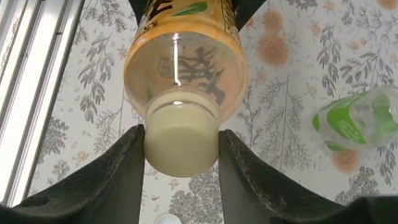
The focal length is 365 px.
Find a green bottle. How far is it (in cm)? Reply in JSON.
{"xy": [354, 121], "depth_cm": 38.8}
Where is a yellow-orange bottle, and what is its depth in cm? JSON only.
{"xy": [184, 58], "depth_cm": 15.9}
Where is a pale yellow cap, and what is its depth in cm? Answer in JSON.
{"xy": [181, 152], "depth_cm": 14.2}
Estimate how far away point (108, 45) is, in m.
0.45
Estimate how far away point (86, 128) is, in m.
0.42
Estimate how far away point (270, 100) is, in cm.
48.0
